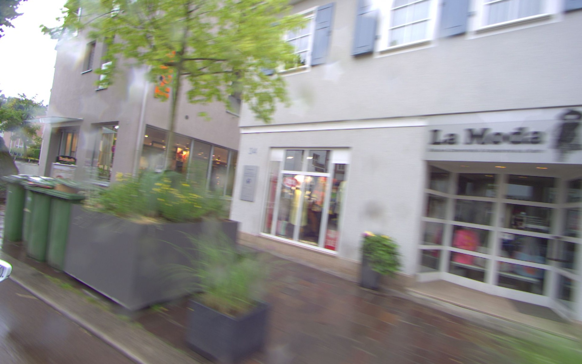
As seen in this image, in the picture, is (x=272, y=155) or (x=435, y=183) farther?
(x=435, y=183)

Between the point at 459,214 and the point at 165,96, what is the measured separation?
39.4 feet

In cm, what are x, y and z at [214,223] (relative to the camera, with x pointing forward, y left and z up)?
(392, 101, -42)

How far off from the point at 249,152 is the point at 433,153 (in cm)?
467

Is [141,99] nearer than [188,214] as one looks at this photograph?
No

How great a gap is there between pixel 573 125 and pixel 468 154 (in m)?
1.26

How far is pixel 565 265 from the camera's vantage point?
5057 mm

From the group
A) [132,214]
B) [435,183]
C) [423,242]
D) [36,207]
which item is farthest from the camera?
[435,183]

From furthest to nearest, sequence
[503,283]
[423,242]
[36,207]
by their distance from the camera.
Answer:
1. [503,283]
2. [423,242]
3. [36,207]

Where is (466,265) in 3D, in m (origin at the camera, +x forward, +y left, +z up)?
(6.07, -3.55, -1.46)

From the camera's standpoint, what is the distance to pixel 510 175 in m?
5.48

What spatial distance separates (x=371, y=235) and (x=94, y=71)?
4.69 m

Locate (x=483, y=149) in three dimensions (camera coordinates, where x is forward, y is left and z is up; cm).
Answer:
(468, -300, 61)

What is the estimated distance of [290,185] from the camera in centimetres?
716

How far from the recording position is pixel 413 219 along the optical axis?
521cm

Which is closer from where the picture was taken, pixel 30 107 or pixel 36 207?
pixel 36 207

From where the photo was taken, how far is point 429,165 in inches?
214

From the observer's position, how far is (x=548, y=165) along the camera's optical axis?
4240 millimetres

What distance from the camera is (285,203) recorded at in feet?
28.4

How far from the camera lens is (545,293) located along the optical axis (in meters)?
6.21

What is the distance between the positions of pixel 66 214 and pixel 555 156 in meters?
6.60

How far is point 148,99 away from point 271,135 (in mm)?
6191

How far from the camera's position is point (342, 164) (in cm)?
613
